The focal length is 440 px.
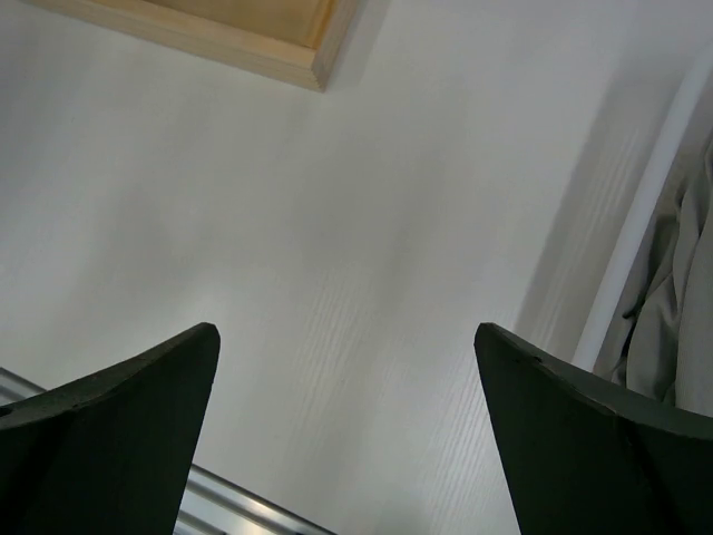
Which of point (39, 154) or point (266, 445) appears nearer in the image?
point (266, 445)

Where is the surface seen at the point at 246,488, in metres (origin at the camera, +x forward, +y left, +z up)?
(0.413, 0.104, -0.207)

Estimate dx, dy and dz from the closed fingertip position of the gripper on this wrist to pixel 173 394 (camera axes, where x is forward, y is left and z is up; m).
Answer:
(-0.038, 0.043, -0.011)

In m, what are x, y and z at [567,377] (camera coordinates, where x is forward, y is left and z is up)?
(0.096, -0.047, -0.023)

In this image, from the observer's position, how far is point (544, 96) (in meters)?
0.40

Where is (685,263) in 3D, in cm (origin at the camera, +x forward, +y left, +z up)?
(28.1, -21.5, 0.5)

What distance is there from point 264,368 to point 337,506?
0.14 meters

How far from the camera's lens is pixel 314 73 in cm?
39.6

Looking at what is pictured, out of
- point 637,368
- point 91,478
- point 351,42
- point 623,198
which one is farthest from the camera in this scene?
point 351,42

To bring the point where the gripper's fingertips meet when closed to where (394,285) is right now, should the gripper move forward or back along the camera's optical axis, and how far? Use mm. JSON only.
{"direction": "forward", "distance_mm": 258}

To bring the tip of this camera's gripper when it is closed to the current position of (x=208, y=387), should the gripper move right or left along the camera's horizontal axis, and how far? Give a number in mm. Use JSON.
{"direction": "left", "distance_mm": 44}

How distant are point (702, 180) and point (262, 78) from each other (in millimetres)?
387

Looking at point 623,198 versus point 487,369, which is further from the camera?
point 623,198

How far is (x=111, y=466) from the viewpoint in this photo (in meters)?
0.08

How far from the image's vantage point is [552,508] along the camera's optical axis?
94 mm

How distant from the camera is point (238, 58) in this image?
42.3cm

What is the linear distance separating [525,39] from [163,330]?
45.0 centimetres

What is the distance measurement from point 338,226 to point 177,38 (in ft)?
0.82

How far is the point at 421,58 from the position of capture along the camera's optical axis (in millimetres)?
420

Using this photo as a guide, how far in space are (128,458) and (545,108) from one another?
0.42 m

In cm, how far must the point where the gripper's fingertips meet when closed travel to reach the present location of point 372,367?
26.5

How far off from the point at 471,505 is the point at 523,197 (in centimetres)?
27.8

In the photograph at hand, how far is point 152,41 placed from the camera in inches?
18.20

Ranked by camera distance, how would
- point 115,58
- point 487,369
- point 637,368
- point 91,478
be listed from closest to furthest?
point 91,478 → point 487,369 → point 637,368 → point 115,58

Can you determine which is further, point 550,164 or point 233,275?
point 233,275

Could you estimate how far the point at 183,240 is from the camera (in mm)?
442

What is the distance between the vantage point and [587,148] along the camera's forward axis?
15.38 inches
